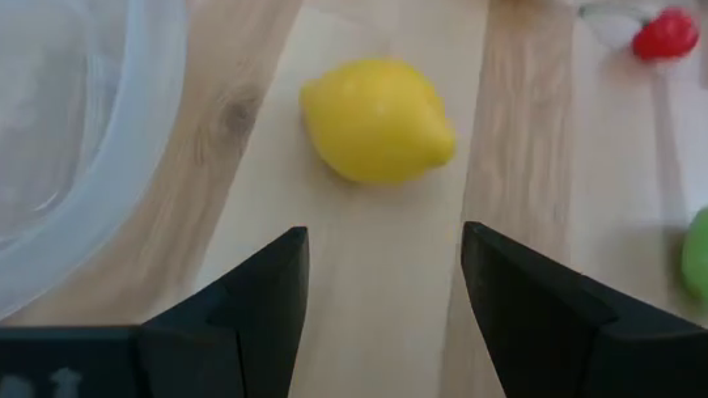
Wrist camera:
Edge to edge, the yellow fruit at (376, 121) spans 4.5 cm.
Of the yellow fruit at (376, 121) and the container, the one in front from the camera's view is the yellow fruit.
